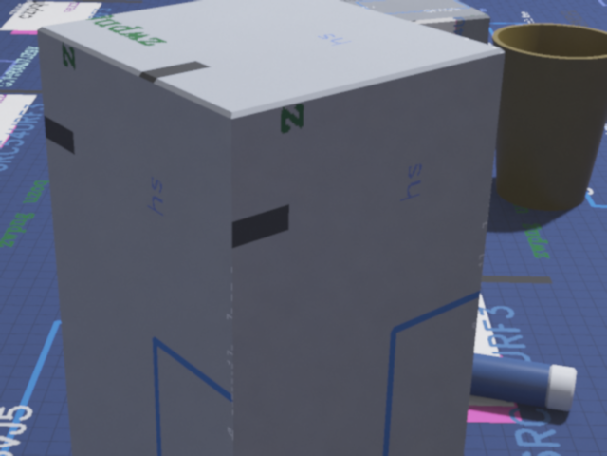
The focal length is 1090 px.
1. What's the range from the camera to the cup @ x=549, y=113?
That's 61.4 cm.
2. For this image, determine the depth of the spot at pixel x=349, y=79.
20.1 cm.
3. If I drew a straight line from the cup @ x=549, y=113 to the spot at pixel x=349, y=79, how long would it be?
Somewhere around 43.4 cm.
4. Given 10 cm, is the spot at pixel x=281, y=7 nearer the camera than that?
No.
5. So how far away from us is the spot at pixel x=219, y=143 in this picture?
I'd estimate 18.7 cm.
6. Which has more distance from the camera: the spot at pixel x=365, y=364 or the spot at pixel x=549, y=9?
It's the spot at pixel x=549, y=9.
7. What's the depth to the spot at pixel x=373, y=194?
The camera is 21.2 cm from the spot at pixel x=373, y=194.
